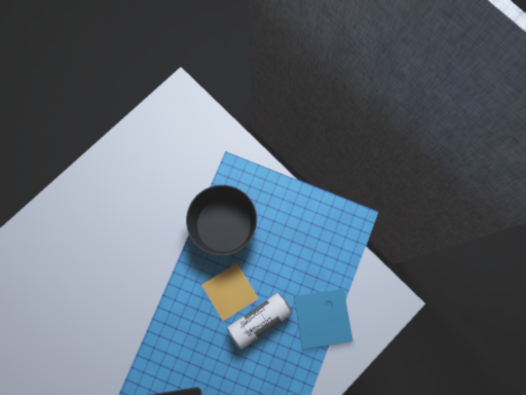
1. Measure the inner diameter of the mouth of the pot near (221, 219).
about 142 mm
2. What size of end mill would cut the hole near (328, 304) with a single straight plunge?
about 17 mm
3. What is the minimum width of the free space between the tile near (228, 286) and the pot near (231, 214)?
about 26 mm
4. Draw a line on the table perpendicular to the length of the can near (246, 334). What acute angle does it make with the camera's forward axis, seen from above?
about 34°
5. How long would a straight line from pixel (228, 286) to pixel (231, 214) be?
about 157 mm
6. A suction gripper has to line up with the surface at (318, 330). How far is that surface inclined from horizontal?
about 0°
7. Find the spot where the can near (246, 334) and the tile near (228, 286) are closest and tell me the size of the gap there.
about 19 mm
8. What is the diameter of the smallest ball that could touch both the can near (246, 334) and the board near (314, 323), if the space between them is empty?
about 12 mm
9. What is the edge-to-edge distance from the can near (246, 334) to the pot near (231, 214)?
about 117 mm
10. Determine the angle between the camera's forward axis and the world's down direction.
about 12°
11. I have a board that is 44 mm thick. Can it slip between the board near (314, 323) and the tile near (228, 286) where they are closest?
yes
